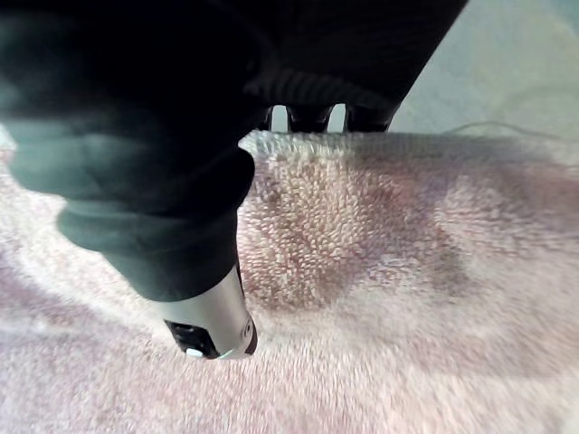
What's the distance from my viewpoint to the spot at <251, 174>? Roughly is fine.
0.07 meters
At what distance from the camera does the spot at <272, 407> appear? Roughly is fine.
0.16 meters
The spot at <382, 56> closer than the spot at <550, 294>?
yep
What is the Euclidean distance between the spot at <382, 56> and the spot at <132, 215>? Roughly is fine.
0.07 meters
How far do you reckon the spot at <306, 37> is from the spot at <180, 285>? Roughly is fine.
0.07 meters
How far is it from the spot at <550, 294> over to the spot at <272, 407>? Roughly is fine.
0.19 meters
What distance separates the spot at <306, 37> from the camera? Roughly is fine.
0.06 meters
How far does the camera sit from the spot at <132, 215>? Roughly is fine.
0.06 meters
